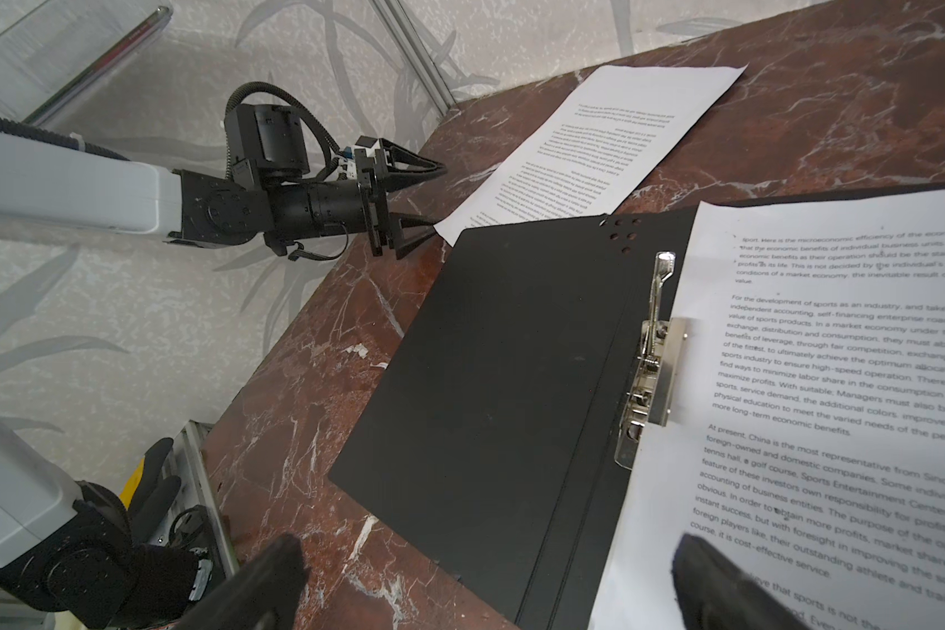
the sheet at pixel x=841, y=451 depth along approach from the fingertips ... 7.7 centimeters.
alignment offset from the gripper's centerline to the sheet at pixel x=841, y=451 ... Right by 17.7 centimeters; down by 4.2 centimeters.
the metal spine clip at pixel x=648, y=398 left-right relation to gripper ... Right.
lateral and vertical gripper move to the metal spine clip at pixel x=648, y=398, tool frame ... Right by 10.8 centimeters; down by 5.5 centimeters.
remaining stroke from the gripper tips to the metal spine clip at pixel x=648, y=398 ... 13.7 centimeters.
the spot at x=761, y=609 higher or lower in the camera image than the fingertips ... Lower.
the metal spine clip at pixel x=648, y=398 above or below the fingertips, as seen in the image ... Above.
